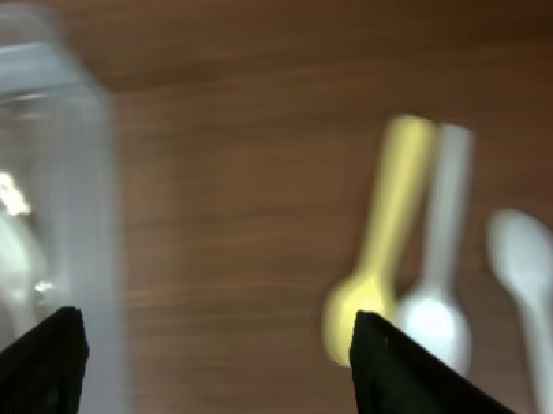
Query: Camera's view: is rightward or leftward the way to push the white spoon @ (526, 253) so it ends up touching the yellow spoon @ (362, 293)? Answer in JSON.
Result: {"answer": "leftward"}
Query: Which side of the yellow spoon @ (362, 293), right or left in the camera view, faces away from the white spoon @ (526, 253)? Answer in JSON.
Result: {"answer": "left"}
